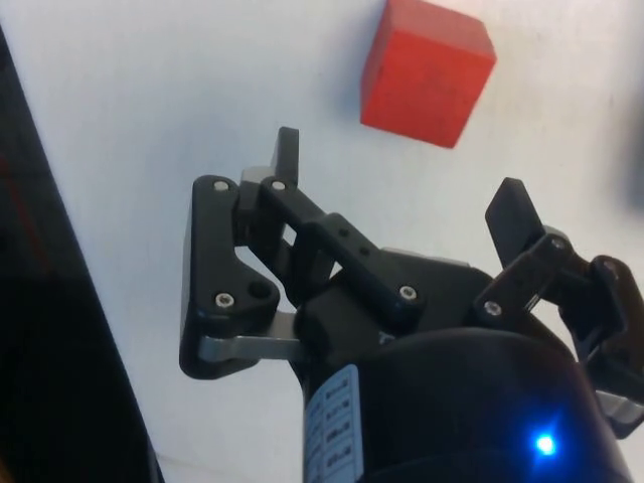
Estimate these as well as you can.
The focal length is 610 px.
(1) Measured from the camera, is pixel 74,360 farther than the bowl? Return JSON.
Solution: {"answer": null}
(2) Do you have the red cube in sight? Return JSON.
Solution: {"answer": true}
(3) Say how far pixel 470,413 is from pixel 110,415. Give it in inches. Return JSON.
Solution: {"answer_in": 51.5}
